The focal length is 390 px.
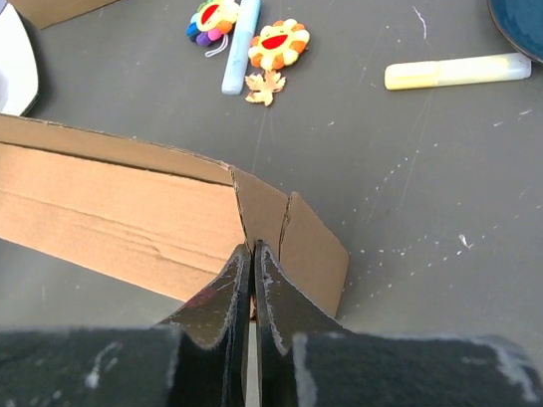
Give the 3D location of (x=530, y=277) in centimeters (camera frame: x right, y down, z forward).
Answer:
(19.7, 5.6, 29.8)

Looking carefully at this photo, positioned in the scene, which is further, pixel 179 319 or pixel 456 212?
pixel 456 212

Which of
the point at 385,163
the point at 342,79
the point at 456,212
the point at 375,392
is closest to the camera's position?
the point at 375,392

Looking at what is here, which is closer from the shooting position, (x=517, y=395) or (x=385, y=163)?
(x=517, y=395)

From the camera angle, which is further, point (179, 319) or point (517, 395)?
point (179, 319)

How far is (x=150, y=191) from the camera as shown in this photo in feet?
0.69

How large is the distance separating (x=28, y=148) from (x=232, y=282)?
220mm

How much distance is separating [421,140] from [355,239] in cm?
10.7

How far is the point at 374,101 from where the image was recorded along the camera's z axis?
14.86 inches

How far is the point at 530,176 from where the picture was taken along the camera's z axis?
31.6 centimetres

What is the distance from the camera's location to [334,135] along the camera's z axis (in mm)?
382

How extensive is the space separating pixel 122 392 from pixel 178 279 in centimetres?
16.4

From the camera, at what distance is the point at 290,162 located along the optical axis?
1.276 ft

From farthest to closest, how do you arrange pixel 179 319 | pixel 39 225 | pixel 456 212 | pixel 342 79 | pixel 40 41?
pixel 40 41
pixel 342 79
pixel 456 212
pixel 39 225
pixel 179 319

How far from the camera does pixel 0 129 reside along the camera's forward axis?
0.23 meters

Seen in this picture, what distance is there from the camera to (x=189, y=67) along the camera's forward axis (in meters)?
0.47

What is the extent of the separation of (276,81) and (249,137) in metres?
0.07

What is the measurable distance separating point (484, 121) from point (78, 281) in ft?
1.46

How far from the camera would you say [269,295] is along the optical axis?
9.4 centimetres

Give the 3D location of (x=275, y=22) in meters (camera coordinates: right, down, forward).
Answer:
(0.004, -0.200, 0.428)

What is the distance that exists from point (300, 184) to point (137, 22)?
0.34 m

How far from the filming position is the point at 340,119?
1.259 feet

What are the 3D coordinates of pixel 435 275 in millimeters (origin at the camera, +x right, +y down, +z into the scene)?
(134, 58, 319)
